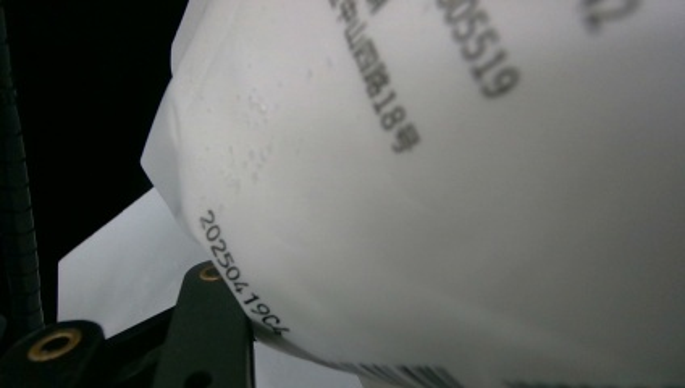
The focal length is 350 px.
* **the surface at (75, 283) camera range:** 0.272m
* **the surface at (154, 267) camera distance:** 0.243m
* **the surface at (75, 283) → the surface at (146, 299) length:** 0.099m
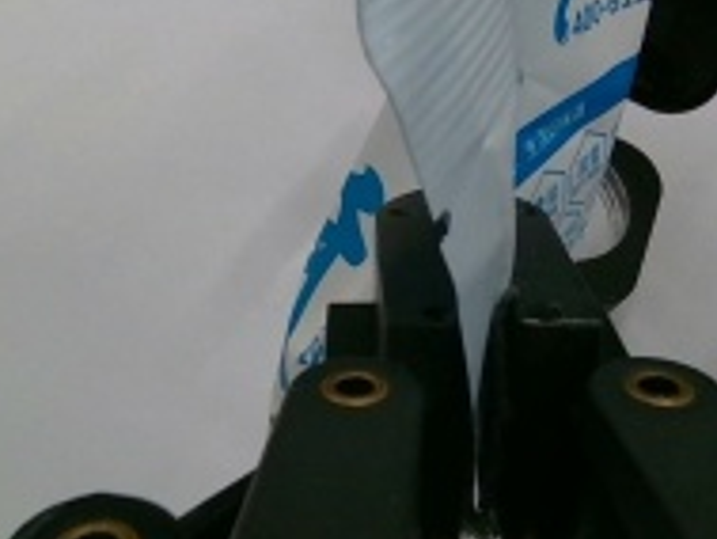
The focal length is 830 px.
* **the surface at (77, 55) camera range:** 0.365m
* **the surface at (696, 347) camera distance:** 0.351m
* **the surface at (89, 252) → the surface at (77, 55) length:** 0.104m
